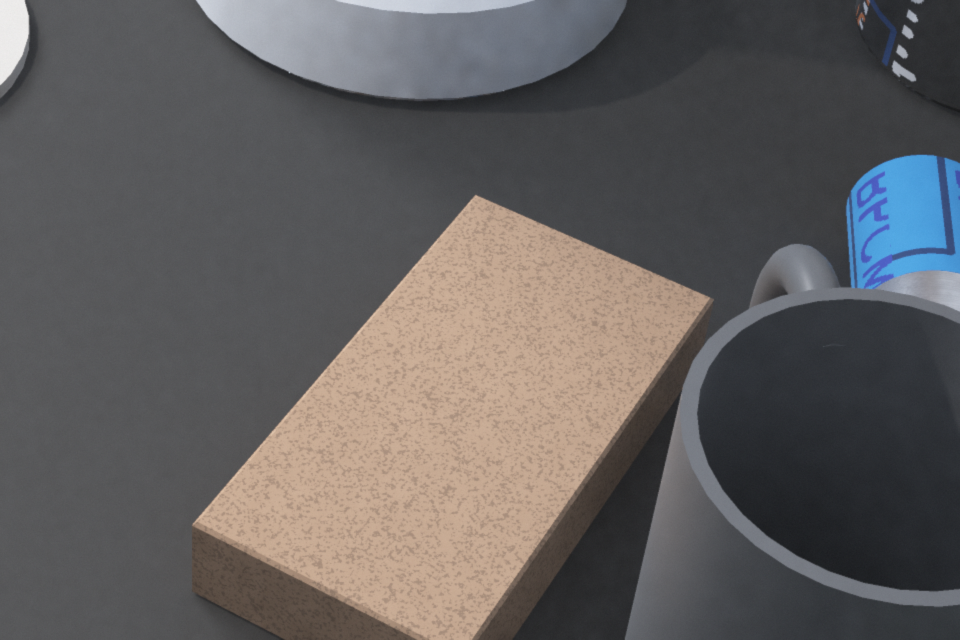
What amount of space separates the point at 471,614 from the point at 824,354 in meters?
0.083

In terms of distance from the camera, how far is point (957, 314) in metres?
0.399

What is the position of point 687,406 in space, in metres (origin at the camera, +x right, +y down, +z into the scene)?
(0.036, 0.015, 0.377)

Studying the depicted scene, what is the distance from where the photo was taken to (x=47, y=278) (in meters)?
0.501

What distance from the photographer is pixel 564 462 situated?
44.6cm

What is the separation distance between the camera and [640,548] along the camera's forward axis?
1.512ft

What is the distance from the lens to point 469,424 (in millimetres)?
450

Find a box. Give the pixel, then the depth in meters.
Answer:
(453,442), 0.447 meters

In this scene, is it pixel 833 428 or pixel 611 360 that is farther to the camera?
pixel 611 360

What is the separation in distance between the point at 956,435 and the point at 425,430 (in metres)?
0.107

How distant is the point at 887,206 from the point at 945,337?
0.104m

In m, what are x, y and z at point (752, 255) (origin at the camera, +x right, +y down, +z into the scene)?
(0.066, -0.016, 0.527)

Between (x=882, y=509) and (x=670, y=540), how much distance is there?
71mm

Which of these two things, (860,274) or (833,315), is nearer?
(833,315)

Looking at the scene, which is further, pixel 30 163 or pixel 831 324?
pixel 30 163

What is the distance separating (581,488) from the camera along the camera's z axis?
0.442m

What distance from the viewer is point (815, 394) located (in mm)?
417

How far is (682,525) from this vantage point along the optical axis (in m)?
0.376
